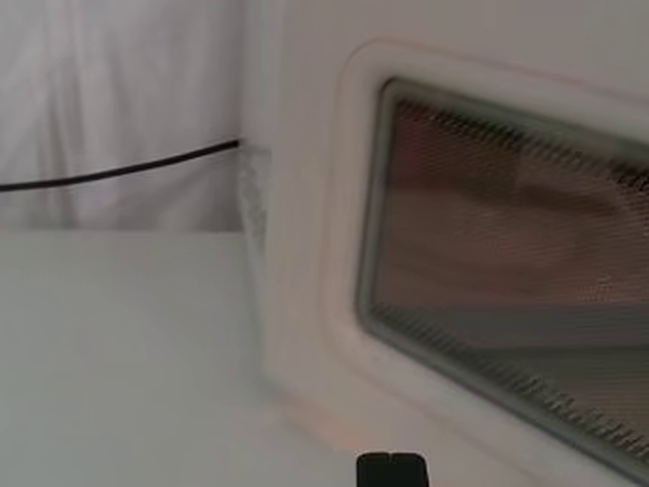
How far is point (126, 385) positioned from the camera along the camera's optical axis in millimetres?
450

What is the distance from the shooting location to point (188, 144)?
66.7 centimetres

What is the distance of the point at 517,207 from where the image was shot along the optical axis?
0.304 m

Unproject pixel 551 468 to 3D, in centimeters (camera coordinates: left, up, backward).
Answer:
(-9.5, -9.4, -31.5)

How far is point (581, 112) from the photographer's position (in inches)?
10.61

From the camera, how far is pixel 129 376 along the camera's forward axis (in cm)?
46.0

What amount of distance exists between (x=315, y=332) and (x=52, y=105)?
36.3cm

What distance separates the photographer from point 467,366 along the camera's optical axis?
340 millimetres

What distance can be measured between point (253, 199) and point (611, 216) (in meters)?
0.368

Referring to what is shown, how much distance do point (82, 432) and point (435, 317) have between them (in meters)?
0.205

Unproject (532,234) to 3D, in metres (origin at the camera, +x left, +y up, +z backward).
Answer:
(-0.084, 0.004, -0.303)

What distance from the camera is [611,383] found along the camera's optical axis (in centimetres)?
29.5

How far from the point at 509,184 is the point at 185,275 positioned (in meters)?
0.331

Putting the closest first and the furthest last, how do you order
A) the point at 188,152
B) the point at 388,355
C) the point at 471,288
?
the point at 471,288, the point at 388,355, the point at 188,152

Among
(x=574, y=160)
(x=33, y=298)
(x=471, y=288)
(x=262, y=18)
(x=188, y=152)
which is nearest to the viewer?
(x=574, y=160)

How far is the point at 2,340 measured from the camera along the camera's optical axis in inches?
19.00

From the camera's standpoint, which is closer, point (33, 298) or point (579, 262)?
point (579, 262)

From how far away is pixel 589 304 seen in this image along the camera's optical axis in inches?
11.59

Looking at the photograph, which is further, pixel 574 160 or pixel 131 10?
pixel 131 10

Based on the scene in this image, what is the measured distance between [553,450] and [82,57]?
0.491 metres

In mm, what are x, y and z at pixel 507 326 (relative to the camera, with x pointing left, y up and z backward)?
(-78, -36, -322)

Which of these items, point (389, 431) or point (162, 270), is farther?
point (162, 270)

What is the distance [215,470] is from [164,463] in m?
0.027
